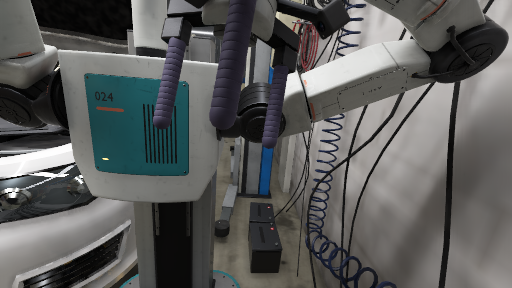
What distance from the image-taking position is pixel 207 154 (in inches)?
18.83

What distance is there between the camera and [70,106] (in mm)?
439

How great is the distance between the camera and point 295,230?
173.6 centimetres

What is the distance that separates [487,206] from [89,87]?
846mm

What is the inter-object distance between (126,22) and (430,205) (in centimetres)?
158.0

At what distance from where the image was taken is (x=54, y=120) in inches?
17.29

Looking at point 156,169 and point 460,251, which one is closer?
point 156,169

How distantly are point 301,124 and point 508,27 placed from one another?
0.473 metres

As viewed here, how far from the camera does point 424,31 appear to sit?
1.101 ft

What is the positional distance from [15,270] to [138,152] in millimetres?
687

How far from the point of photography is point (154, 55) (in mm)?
453

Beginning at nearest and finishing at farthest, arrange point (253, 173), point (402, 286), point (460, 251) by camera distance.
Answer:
point (460, 251) < point (402, 286) < point (253, 173)

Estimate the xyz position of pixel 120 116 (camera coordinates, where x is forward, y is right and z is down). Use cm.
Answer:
(42.4, -25.8, -5.2)

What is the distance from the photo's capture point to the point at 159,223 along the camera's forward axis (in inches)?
28.24

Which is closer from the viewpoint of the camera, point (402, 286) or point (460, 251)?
point (460, 251)

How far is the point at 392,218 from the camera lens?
30.27 inches

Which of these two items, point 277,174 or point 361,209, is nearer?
point 361,209

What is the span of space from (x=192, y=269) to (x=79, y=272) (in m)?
0.452

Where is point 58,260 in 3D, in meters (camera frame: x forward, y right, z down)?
(0.759, -0.673, 0.397)

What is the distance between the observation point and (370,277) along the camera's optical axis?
0.870m

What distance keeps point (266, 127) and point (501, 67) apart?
0.573 meters

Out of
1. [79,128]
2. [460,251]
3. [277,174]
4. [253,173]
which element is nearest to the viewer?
[79,128]

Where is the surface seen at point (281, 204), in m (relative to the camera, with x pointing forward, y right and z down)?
(2.091, 0.239, 0.567)
